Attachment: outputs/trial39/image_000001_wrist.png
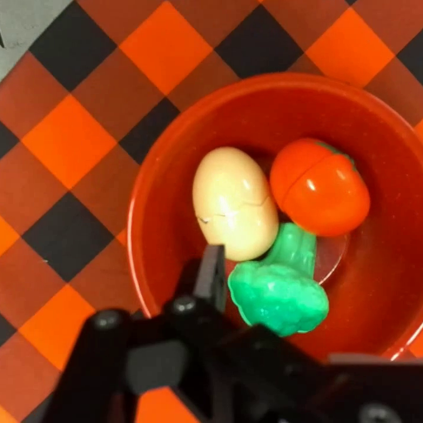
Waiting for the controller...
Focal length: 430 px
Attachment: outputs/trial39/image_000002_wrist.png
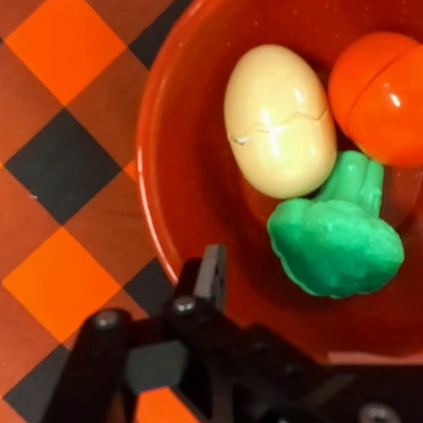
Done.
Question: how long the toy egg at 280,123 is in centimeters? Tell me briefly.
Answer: The longest visible dimension of the toy egg at 280,123 is 6.4 centimeters.

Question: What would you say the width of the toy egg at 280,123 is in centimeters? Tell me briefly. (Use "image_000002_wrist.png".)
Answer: The width of the toy egg at 280,123 is 4.2 centimeters.

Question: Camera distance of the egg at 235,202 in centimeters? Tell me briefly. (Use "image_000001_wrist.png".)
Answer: The camera is separated from the egg at 235,202 by 22.7 centimeters.

